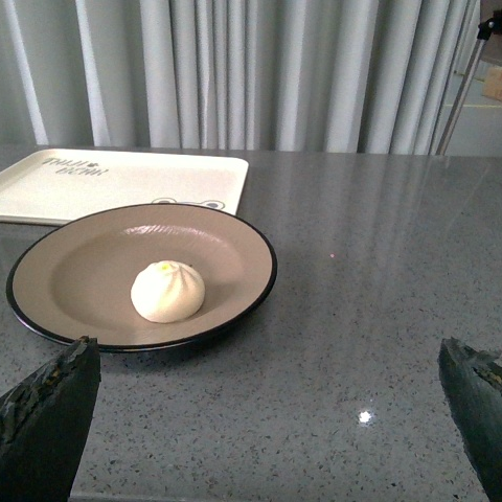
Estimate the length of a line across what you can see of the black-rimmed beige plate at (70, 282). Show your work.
Physical size ≈ 21.1 cm
Opposite edges: (8, 291), (275, 264)
Apparent size = √((275 − 8)² + (291 − 264)²) = 268 px
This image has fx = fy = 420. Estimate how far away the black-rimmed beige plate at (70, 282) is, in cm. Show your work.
Distance = focal length × physical size ÷ apparent size = 420 × 21.1 ÷ 268 = 33.1 cm
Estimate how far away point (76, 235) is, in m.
0.405
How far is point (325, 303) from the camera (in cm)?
38.3
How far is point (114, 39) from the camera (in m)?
0.703
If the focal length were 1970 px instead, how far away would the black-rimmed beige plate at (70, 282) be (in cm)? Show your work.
Distance = focal length × physical size ÷ apparent size = 1970 × 21.1 ÷ 268 = 155.1 cm
